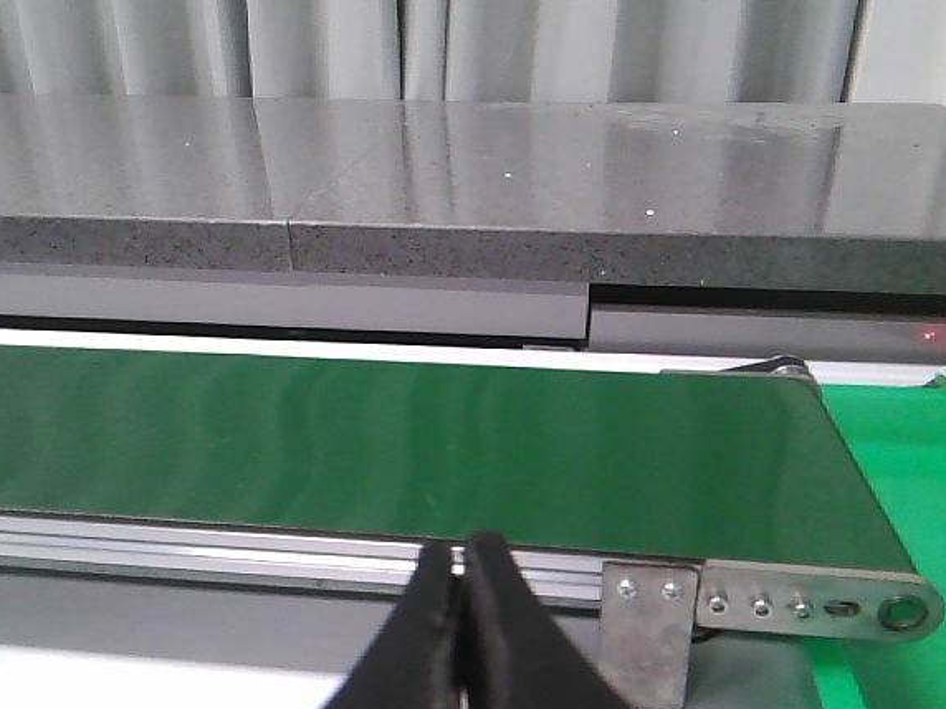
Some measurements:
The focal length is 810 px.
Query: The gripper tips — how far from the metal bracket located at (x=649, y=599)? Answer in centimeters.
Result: 20.1 cm
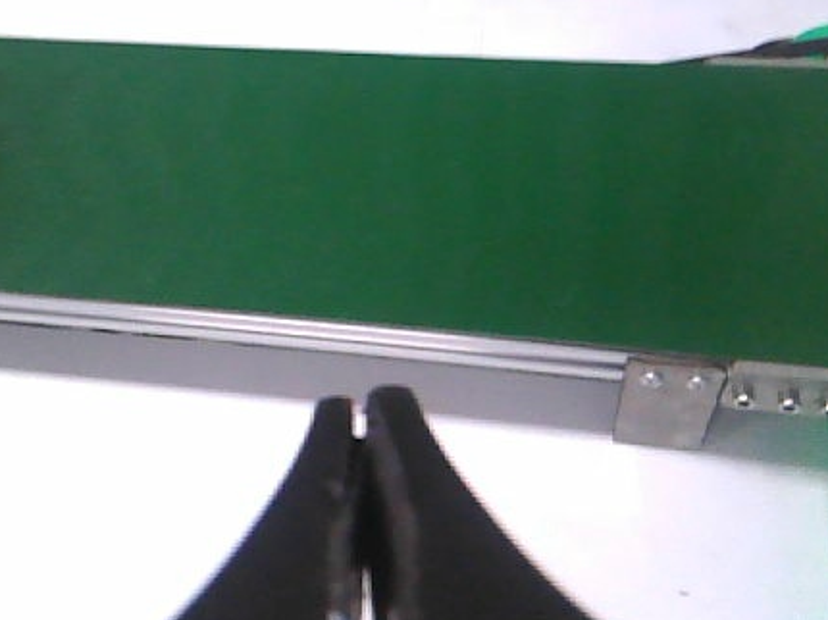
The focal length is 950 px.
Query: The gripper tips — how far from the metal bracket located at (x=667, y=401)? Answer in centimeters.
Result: 26.7 cm
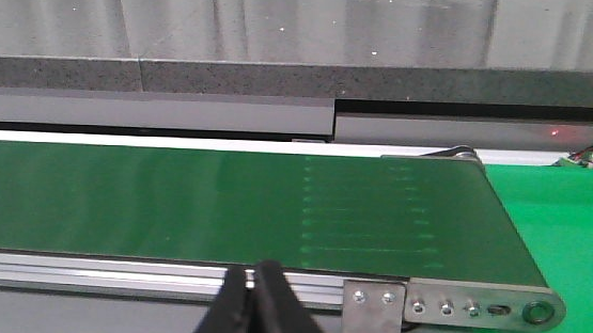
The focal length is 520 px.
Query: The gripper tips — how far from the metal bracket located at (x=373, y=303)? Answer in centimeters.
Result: 20.0 cm
